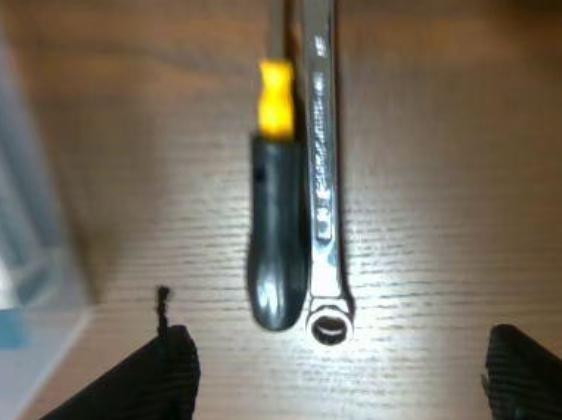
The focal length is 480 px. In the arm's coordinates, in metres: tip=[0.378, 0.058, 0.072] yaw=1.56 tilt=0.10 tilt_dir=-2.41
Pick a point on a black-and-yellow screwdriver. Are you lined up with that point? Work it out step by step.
Black-and-yellow screwdriver: pixel (270, 207)
Where the gripper would land: (356, 206)
Error right in the image ≈ -0.028 m
Error up in the image ≈ 0.005 m
Image right, in the arm's axes = (cos(yaw), sin(yaw)) = (cos(1.56), sin(1.56)) = (0.011, 1.000)
Image up, in the arm's axes = (-sin(yaw), cos(yaw)) = (-1.000, 0.011)
Move = error right × image right + error up × image up = -0.028 × (0.011, 1.000) + 0.005 × (-1.000, 0.011) = (-0.005, -0.028) m
Goal = tip + move = (0.378, 0.058) + (-0.005, -0.028) = (0.373, 0.030) m
Distance to move = √((-0.005)² + (-0.028)²) = 0.028 m
Lined up (within 0.02 m)? 0.028 ≥ 0.02, so no
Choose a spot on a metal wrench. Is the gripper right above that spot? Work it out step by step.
Metal wrench: pixel (319, 148)
Where the gripper would land: (356, 206)
Error right in the image ≈ -0.012 m
Error up in the image ≈ 0.023 m
Image right, in the arm's axes = (cos(yaw), sin(yaw)) = (cos(1.56), sin(1.56)) = (0.011, 1.000)
Image up, in the arm's axes = (-sin(yaw), cos(yaw)) = (-1.000, 0.011)
Move = error right × image right + error up × image up = -0.012 × (0.011, 1.000) + 0.023 × (-1.000, 0.011) = (-0.023, -0.012) m
Goal = tip + move = (0.378, 0.058) + (-0.023, -0.012) = (0.355, 0.046) m
Distance to move = √((-0.023)² + (-0.012)²) = 0.026 m
Lined up (within 0.02 m)? 0.026 ≥ 0.02, so no
